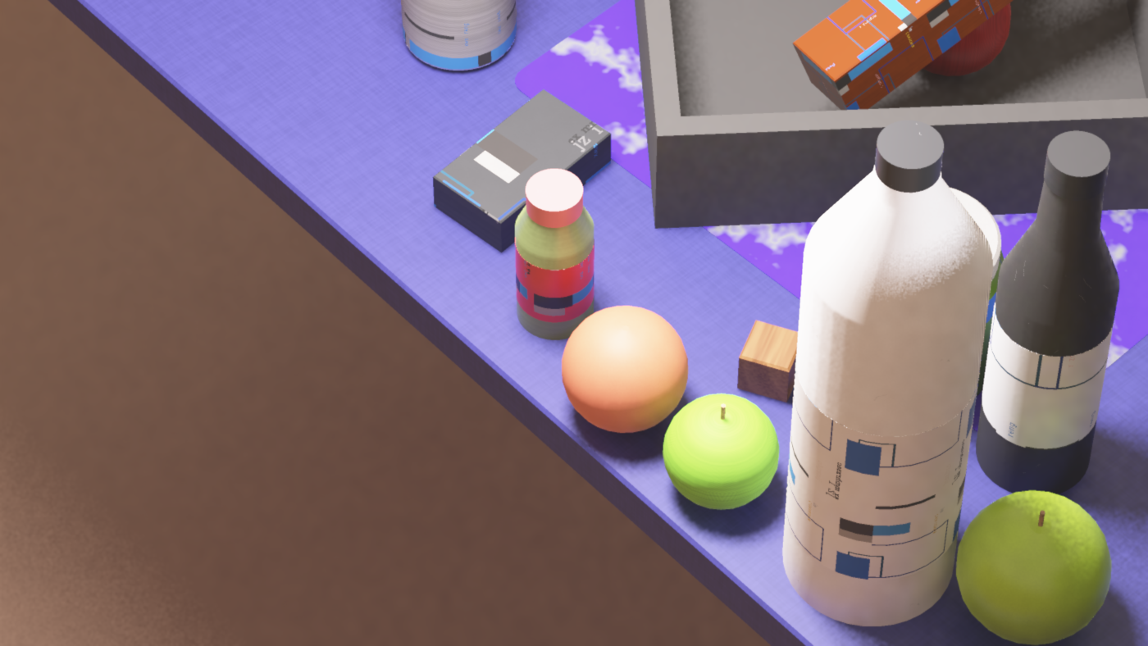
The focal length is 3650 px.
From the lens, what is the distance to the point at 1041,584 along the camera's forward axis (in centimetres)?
179.2

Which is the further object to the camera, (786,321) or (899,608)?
(786,321)

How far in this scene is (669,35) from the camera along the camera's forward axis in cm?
201.4

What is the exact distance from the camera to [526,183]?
201.0 cm

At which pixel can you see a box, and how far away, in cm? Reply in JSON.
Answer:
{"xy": [512, 160], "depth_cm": 202.1}

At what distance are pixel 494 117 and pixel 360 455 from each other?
909mm

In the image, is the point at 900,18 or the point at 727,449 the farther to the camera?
the point at 900,18

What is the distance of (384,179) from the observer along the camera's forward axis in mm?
2047

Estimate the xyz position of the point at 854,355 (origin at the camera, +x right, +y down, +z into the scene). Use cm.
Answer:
(13.0, 1.5, 169.4)

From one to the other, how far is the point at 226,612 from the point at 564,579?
0.871ft

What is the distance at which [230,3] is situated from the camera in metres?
2.137

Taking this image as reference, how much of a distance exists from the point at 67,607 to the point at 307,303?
0.356m

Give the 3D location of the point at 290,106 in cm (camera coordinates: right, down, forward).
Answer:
(-16.2, -12.3, 208.3)

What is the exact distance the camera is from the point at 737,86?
6.853ft

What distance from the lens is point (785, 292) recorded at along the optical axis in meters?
1.993

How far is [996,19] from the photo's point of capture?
2050 millimetres

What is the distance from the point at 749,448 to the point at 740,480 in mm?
17
